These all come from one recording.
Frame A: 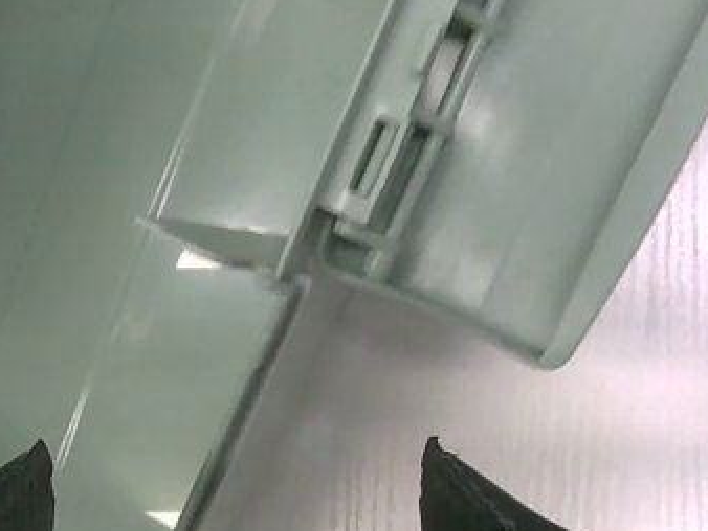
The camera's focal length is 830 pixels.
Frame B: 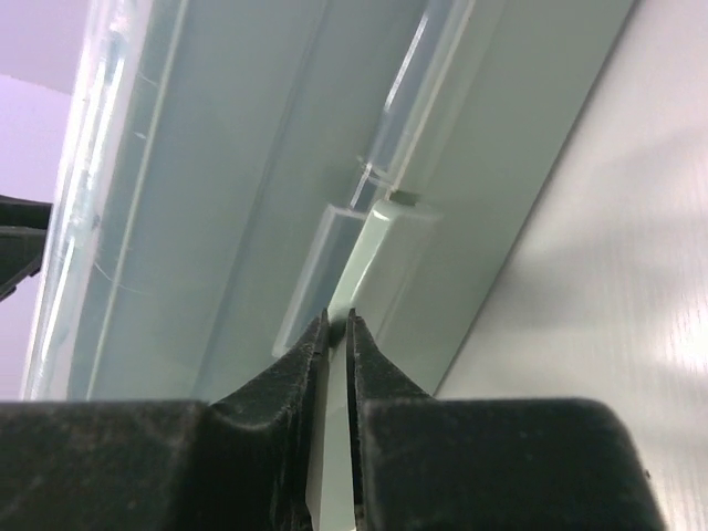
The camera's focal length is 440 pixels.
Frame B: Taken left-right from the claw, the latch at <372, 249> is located 1.2 cm to the right.
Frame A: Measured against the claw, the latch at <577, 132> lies right.
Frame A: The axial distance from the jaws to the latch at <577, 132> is 4.8 cm.
